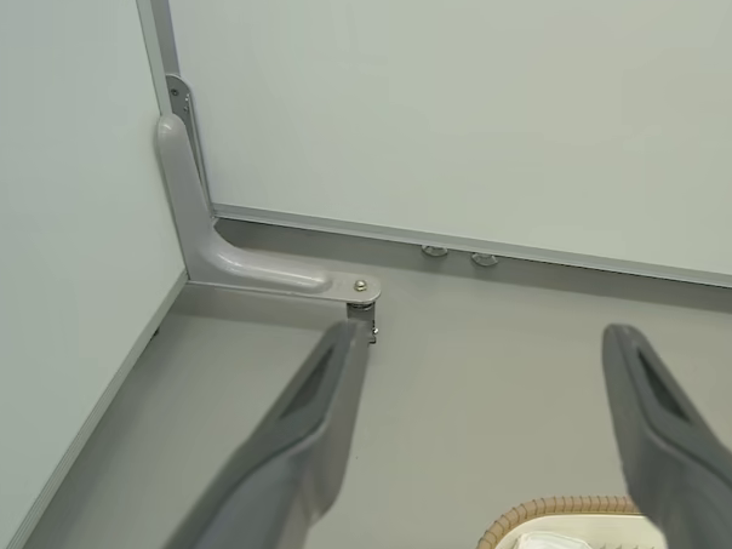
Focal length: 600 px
**Estimate how far from the lens point (x=521, y=290) is. Give it in inches. Round it. Leave out the unit.**
31

**If I'm looking through this camera, how far away is point (x=410, y=230) in inches? Round it. Leave out the unit.**
29

**Is the separation between the basket and the camera under 30 inches? Write 'NOT_FOUND' for anything that's not in the picture.**
Yes.

